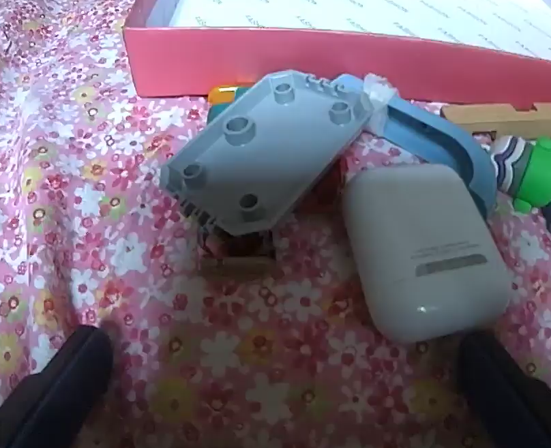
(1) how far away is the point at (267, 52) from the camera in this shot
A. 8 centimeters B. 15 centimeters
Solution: B.
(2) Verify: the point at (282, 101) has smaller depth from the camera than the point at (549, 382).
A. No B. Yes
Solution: A.
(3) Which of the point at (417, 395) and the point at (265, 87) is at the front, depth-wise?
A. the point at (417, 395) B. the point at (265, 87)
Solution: A.
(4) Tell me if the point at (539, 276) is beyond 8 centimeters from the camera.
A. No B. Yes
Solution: B.
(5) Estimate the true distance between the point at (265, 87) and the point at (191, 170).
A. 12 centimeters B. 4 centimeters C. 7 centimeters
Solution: B.
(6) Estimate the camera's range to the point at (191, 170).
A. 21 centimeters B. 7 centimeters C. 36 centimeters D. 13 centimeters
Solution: D.
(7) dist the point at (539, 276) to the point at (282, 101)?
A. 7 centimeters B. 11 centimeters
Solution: B.
